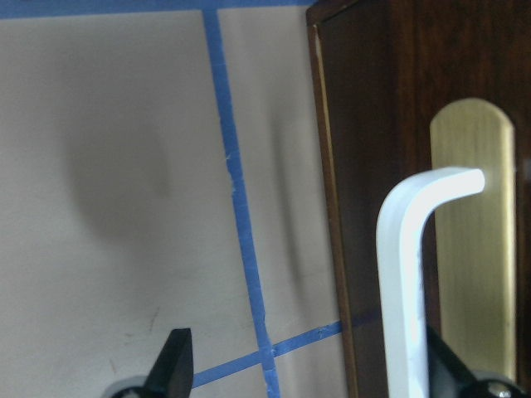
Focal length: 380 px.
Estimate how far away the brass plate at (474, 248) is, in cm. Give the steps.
Real span ≈ 10.4 cm
Opposite edges: (471, 98), (477, 369)
Span in the image = √((477 − 471)² + (369 − 98)²) = 271 px
Depth = focal length × real span ÷ span in the image = 380 × 10.4 ÷ 271 = 14.6 cm
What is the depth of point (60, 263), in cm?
22.5
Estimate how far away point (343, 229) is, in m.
0.265
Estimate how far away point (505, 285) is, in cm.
13.4
